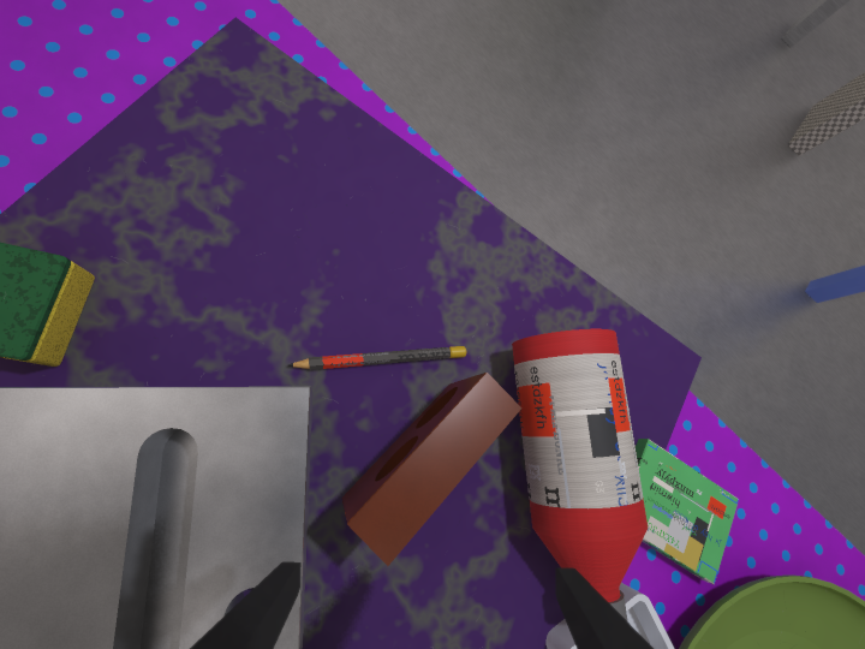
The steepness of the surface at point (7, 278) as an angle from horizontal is 0°.
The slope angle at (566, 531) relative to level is 52°.
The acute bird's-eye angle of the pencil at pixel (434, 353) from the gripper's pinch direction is 8°.
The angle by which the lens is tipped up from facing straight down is 19°.
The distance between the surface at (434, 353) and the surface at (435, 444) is 87 millimeters.
